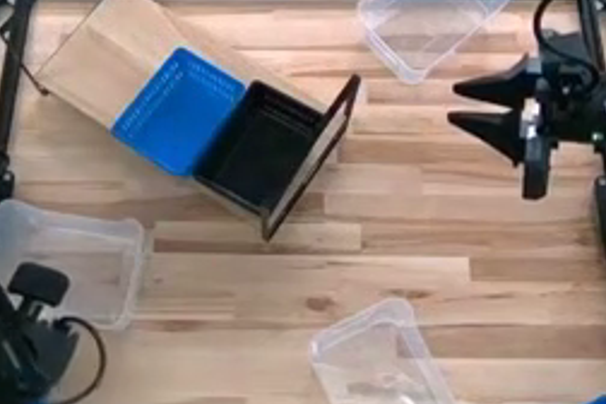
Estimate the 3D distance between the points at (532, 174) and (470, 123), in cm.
9.1
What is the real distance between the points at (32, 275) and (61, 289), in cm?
3.7
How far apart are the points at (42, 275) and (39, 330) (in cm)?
8.1
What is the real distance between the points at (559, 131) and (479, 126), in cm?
7.1
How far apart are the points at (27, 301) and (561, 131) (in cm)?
60.2
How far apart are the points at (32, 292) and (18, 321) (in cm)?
6.9
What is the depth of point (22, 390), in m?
0.714
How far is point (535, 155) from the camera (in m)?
0.656
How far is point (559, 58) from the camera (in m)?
0.661
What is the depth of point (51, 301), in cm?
86.4
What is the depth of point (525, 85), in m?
0.753
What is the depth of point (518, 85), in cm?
75.0
